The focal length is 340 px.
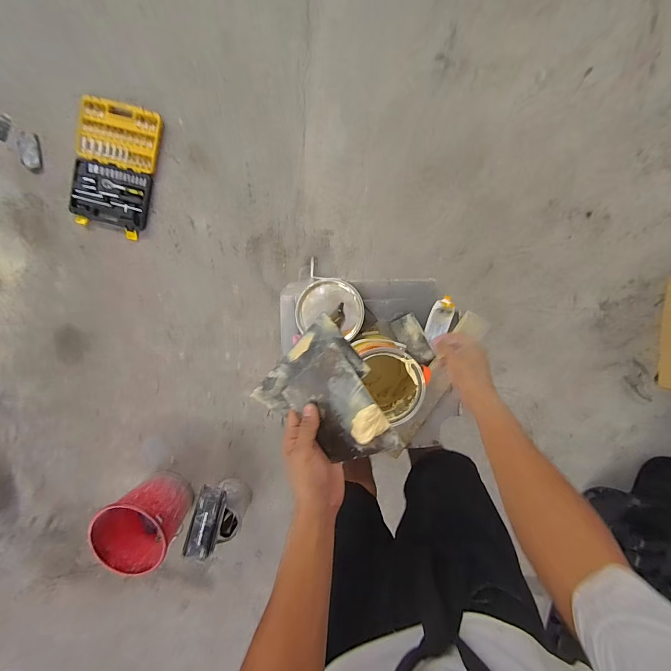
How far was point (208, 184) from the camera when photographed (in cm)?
122.5

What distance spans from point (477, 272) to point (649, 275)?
584 mm

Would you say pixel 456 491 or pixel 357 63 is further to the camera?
pixel 357 63

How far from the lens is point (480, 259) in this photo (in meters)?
1.183

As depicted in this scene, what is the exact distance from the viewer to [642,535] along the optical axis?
104.2 cm

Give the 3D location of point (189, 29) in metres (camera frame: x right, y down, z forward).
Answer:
(-0.493, -1.035, 1.159)

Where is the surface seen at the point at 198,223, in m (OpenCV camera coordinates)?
(-0.495, -0.403, 1.237)

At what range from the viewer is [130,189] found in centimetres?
121.3

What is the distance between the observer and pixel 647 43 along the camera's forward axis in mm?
1070

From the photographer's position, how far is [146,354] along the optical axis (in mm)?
1330

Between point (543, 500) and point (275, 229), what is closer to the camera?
point (543, 500)

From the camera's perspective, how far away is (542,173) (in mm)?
1142

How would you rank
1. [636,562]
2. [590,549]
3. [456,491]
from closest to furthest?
[590,549], [456,491], [636,562]

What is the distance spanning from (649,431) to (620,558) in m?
1.201

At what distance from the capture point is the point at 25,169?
125.5cm

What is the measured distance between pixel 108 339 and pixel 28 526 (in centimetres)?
96.8

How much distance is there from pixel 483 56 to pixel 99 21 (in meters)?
1.305

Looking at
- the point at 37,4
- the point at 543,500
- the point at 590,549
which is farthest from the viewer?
the point at 37,4

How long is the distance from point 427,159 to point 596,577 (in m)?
1.175

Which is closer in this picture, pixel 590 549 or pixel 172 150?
pixel 590 549

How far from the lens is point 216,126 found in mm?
1207

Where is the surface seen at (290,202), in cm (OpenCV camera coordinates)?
(-15.8, -46.6, 120.4)

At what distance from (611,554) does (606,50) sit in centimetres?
145.5
